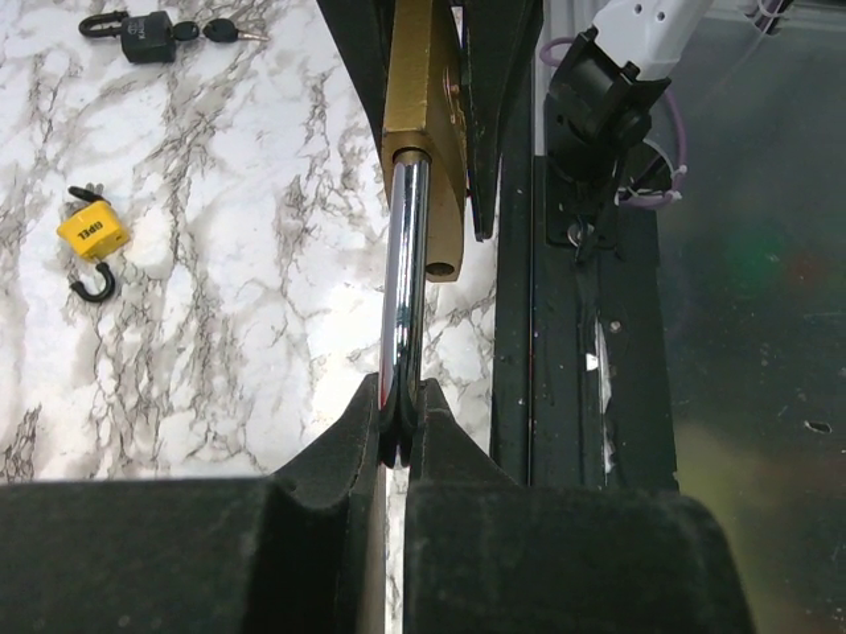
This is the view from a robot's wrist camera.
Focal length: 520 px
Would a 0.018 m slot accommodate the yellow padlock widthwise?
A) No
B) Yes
A
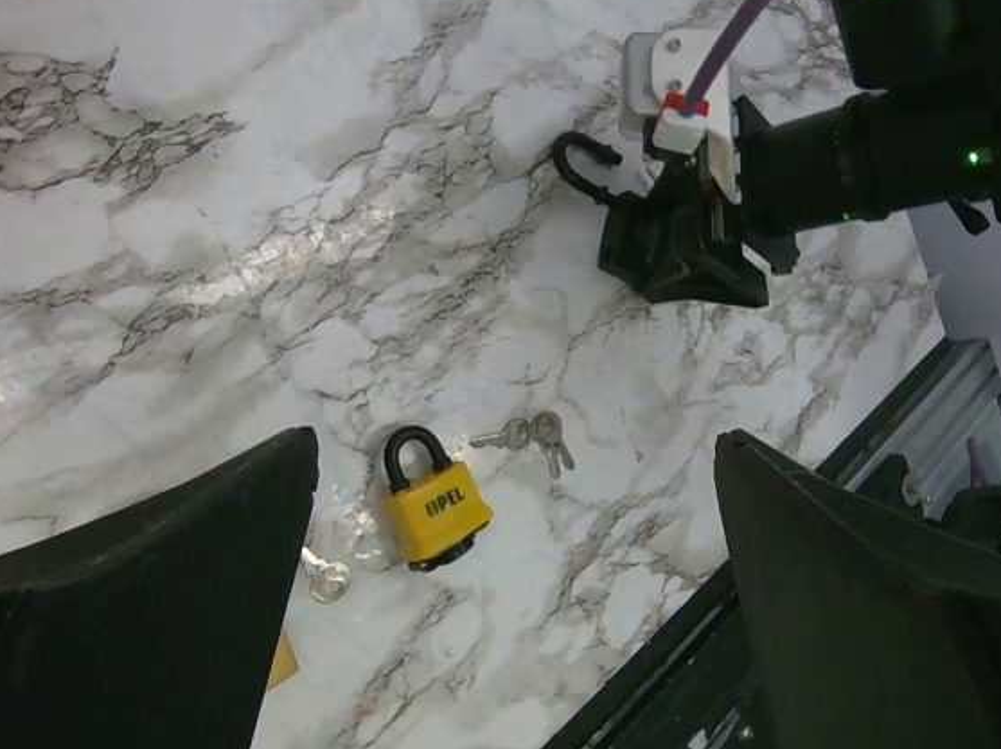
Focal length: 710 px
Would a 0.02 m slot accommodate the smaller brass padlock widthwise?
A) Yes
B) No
B
